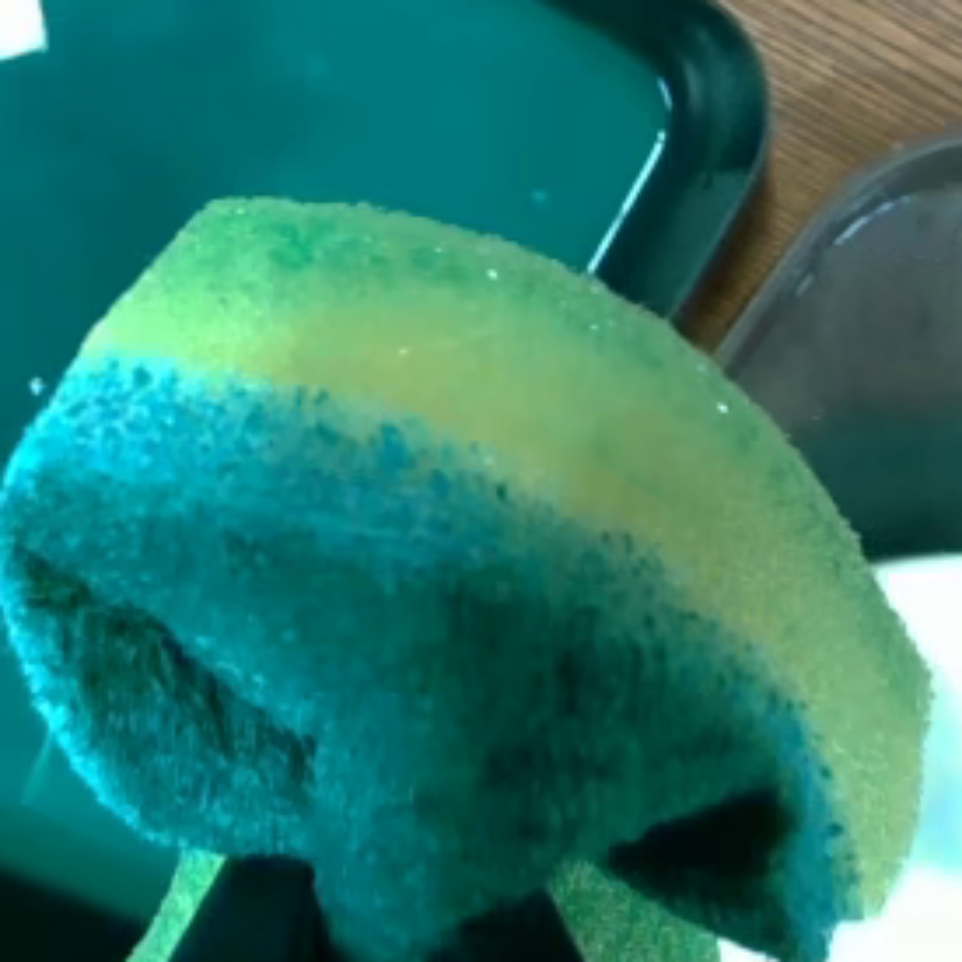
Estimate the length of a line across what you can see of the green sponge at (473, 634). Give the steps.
Actual span ≈ 4.5 cm
Endpoints: (314, 864), (680, 339)
Span in pixels = √((680 - 314)² + (864 - 339)²) = 640 px
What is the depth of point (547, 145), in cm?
25.1
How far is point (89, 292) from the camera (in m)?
0.258
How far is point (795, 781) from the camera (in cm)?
7.2
